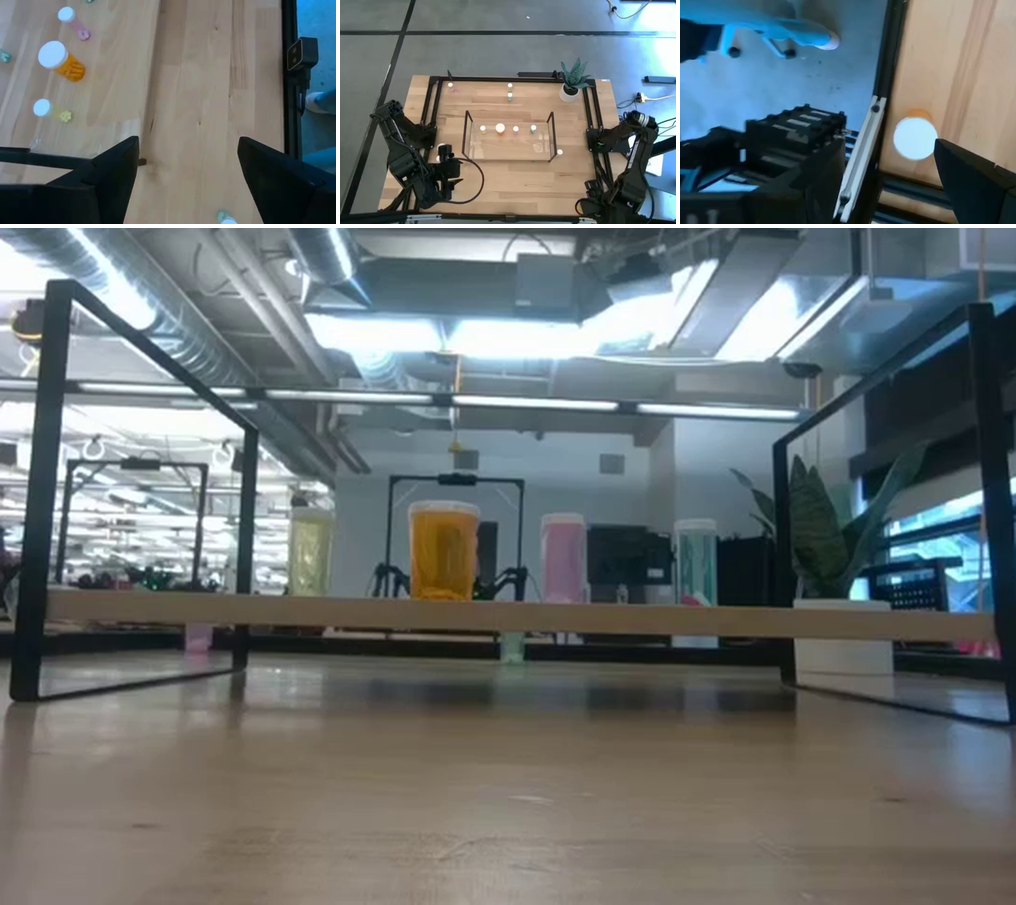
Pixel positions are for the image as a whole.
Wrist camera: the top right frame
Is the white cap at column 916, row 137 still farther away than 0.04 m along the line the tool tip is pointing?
Yes.
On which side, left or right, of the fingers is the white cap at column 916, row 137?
Right.
